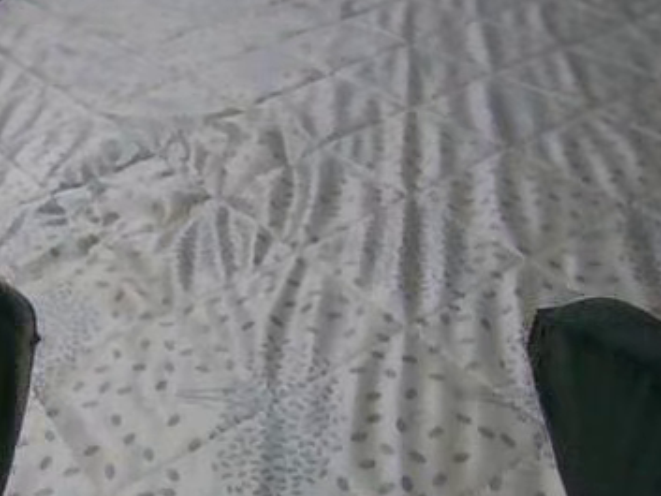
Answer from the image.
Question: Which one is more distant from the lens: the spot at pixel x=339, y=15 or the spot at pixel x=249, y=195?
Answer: The spot at pixel x=339, y=15

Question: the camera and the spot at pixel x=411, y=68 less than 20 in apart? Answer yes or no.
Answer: No

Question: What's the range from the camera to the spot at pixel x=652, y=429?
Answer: 3.1 in

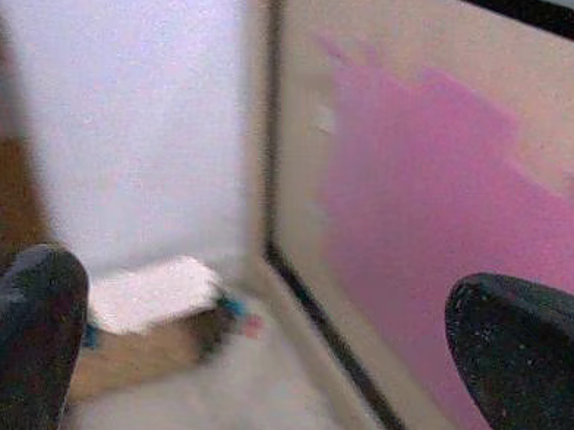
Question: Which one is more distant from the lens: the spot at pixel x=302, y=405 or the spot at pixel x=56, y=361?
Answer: The spot at pixel x=302, y=405

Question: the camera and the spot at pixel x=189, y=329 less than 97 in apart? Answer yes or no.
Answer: Yes

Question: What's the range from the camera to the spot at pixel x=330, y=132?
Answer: 34.4 in

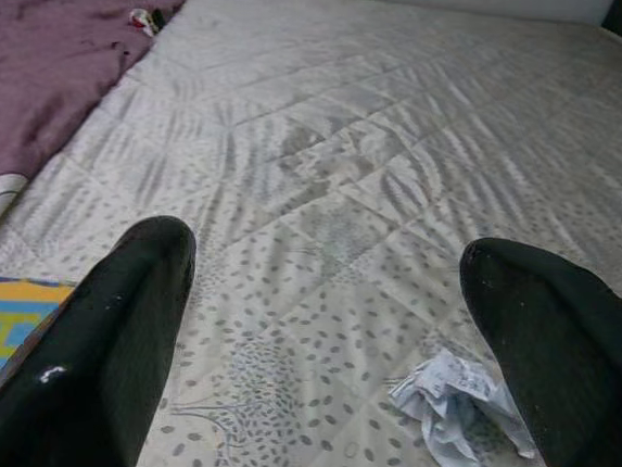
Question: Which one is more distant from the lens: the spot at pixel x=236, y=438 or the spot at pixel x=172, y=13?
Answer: The spot at pixel x=172, y=13

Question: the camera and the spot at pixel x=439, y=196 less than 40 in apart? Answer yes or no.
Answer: Yes

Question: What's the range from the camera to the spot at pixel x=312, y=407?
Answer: 12.4 in

